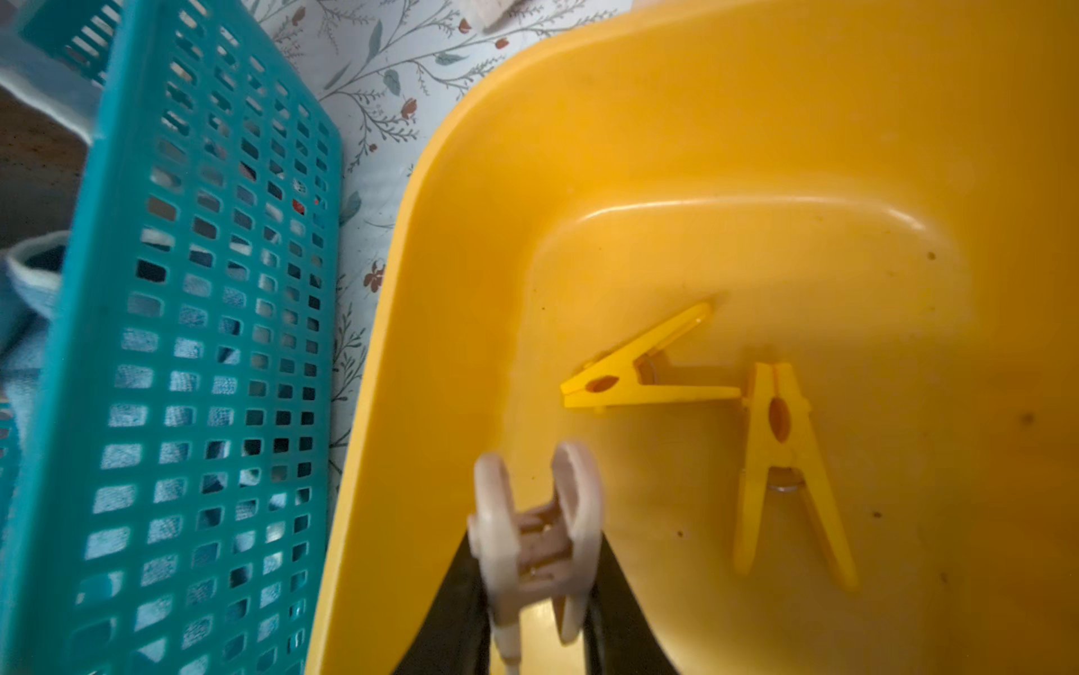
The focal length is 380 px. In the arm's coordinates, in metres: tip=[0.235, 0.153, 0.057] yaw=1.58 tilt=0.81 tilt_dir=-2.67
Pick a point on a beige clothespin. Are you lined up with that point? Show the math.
Beige clothespin: at (535, 527)
Where the gripper would land, going straight down: (592, 510)
Gap right in the picture ~ 0.009 m, after correcting for the viewing angle (in raw pixels, the point is left of the landing spot)
Gap up in the picture ~ 0.009 m, after correcting for the viewing angle (in raw pixels, the point is below the landing spot)
Picture right, in the arm's axes = (cos(yaw), sin(yaw)) = (cos(1.58), sin(1.58)) = (-0.009, 1.000)
Picture up, in the arm's axes = (-sin(yaw), cos(yaw)) = (-1.000, -0.009)
Move = gap right * picture right + gap up * picture up = 0.009 * (-0.009, 1.000) + 0.009 * (-1.000, -0.009) = (-0.009, 0.009) m
Target = tip + move = (0.235, 0.153) + (-0.009, 0.009) = (0.226, 0.162) m
Length of the move = sqrt((-0.009)**2 + 0.009**2) = 0.013 m
Lined up (within 0.02 m)? 0.013 < 0.02, so yes
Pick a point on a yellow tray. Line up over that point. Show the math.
Yellow tray: at (467, 293)
Where the gripper would land, going straight down: (592, 510)
Gap right in the picture ~ -0.031 m
Gap up in the picture ~ 0.069 m
Picture right, in the arm's axes = (cos(yaw), sin(yaw)) = (cos(1.58), sin(1.58)) = (-0.009, 1.000)
Picture up, in the arm's axes = (-sin(yaw), cos(yaw)) = (-1.000, -0.009)
Move = gap right * picture right + gap up * picture up = -0.031 * (-0.009, 1.000) + 0.069 * (-1.000, -0.009) = (-0.069, -0.032) m
Target = tip + move = (0.235, 0.153) + (-0.069, -0.032) = (0.166, 0.121) m
Length of the move = sqrt((-0.069)**2 + (-0.032)**2) = 0.076 m
Lined up already (within 0.02 m)? 0.076 >= 0.02, so no
